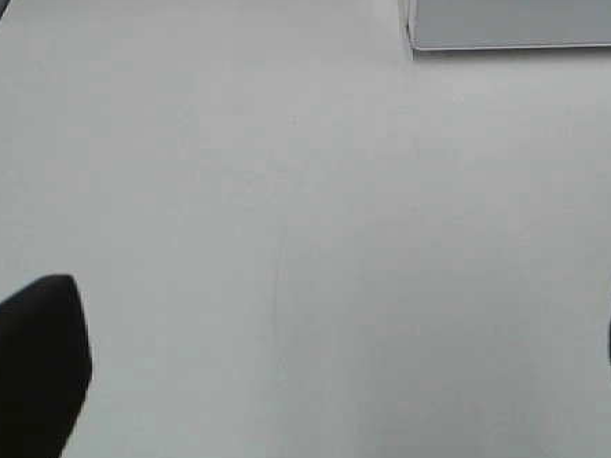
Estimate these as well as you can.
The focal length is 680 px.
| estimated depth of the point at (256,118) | 499 millimetres |
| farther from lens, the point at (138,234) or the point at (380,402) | The point at (138,234) |
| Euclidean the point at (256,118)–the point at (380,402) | 228 millimetres |
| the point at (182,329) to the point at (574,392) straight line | 219 millimetres |
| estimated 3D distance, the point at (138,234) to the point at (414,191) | 182 millimetres |
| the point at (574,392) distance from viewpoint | 365 millimetres |
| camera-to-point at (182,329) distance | 405 millimetres |
